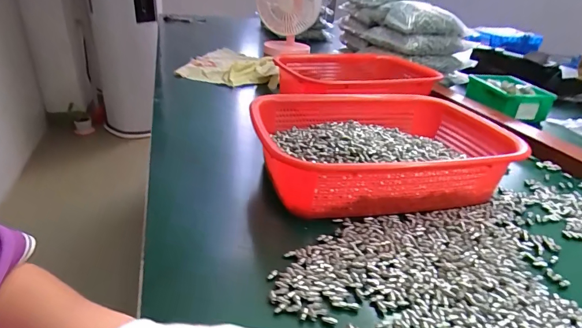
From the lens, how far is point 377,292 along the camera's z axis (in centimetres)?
28.6

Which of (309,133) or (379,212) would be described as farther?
(309,133)

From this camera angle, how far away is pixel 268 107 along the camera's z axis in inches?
18.75

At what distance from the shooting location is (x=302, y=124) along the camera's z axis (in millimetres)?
516

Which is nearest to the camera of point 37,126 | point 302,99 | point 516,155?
point 516,155

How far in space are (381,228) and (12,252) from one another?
1.019 feet

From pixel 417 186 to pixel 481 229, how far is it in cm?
7.6

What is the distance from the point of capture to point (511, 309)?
27.6 cm

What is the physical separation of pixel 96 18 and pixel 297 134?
79.58 inches

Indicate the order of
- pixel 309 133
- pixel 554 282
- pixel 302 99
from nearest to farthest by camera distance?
pixel 554 282 → pixel 309 133 → pixel 302 99

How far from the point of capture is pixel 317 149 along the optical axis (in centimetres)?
41.8

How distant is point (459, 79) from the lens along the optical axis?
2.900 ft

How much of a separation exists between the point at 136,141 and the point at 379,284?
217.5 centimetres

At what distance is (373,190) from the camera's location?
1.169ft

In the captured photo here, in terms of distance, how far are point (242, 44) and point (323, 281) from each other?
1.561 m

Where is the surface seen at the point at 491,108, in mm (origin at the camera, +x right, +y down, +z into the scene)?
(376, -104, 692)

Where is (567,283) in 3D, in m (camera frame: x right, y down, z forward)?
(0.232, 0.100, 0.310)

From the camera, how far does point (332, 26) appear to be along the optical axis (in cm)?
124.7

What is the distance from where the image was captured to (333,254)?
31.7cm

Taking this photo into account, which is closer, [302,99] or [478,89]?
[302,99]

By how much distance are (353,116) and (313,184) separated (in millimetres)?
239

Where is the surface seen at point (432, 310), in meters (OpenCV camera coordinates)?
(0.105, 0.108, 0.273)

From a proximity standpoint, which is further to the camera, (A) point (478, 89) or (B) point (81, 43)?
(B) point (81, 43)
